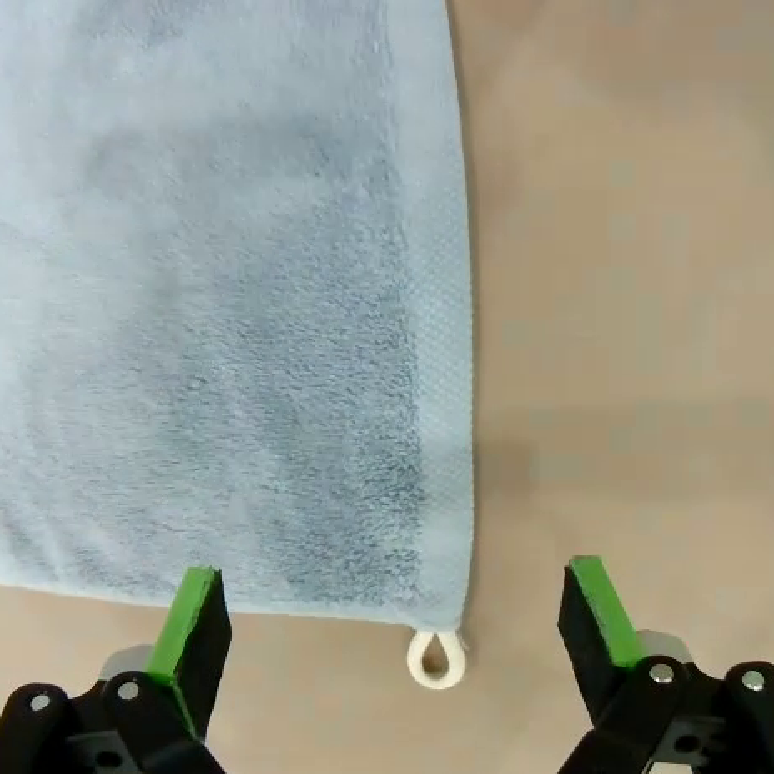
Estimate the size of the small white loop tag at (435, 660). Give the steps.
True span ~ 2.3 cm
Edges: (407, 660), (466, 660)
Apparent span = 466 - 407 = 59 px
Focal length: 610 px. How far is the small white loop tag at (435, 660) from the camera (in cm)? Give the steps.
Distance = focal length * true span / apparent span = 610 * 2.3 / 59 = 23.8 cm
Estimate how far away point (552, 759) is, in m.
0.236
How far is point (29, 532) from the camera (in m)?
0.229
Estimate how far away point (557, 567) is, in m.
0.206
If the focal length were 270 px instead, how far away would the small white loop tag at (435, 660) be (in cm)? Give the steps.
Distance = focal length * true span / apparent span = 270 * 2.3 / 59 = 10.5 cm
